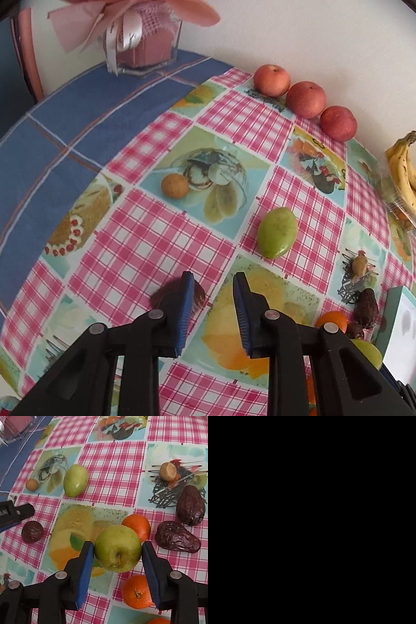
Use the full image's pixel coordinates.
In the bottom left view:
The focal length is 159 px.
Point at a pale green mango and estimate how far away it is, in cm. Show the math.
Pixel: (75, 480)
Edges: (70, 497), (81, 465)
Size in pixels = √((81 - 70)² + (497 - 465)²) = 34 px
True size ≈ 5.2 cm
Distance = focal length · true size / size in pixels = 159 · 5.2 / 34 = 24.3 cm
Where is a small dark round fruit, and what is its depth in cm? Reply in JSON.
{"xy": [32, 532], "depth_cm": 21.0}
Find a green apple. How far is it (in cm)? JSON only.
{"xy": [118, 551], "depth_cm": 11.0}
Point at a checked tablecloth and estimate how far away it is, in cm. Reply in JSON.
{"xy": [184, 436], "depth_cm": 23.9}
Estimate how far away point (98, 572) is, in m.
0.189
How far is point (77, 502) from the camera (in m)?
0.243
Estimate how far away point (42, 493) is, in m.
0.276
